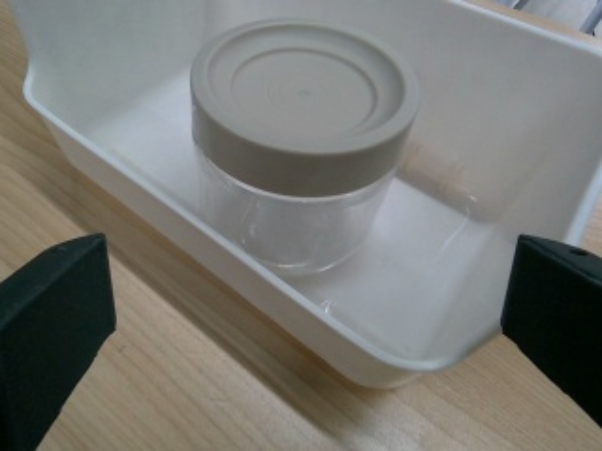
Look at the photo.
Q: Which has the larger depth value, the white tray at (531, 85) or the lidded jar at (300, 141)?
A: the white tray
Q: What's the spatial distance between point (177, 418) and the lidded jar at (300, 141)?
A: approx. 0.114 meters
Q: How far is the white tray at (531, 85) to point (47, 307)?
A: approx. 0.202 meters
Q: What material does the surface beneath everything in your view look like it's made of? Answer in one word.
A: Wood
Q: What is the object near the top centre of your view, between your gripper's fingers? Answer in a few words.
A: A clear jar with a grey lid
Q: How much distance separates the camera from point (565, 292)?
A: approx. 0.080 meters
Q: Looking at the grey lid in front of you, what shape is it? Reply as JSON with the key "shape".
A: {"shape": "round"}
